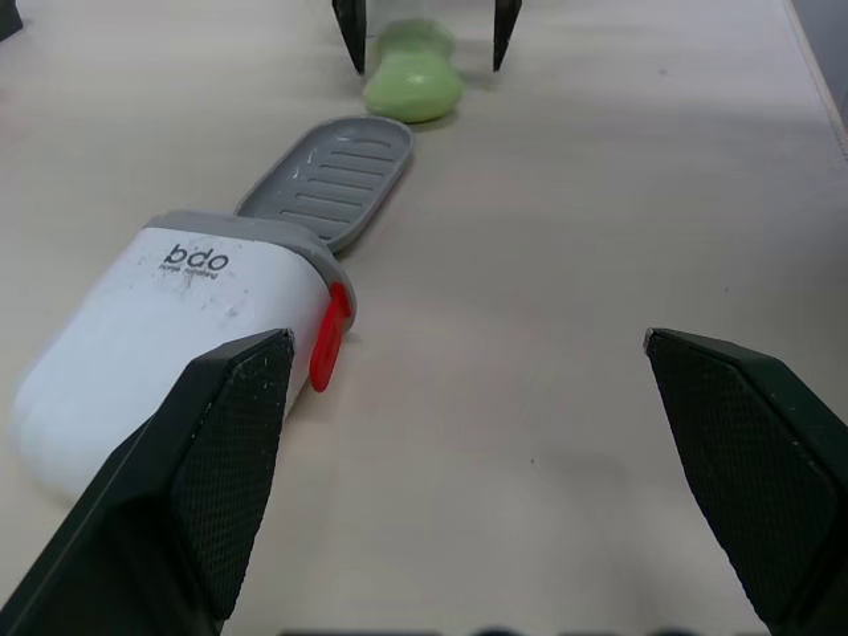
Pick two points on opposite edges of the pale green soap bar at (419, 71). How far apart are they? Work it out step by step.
True span ≈ 4.2 cm
Endpoints: (380, 61), (462, 83)
Span in pixels = √((462 − 380)² + (83 − 61)²) = 85 px
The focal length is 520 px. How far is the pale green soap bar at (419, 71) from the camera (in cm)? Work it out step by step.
Distance from the camera = focal length × true span ÷ span in pixels = 520 × 4.2 ÷ 85 = 25.7 cm
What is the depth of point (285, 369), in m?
0.10
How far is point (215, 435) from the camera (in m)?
0.07
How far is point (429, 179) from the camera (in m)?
0.23
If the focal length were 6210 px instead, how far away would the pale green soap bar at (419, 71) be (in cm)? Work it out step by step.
Distance from the camera = focal length × true span ÷ span in pixels = 6210 × 4.2 ÷ 85 = 306.8 cm
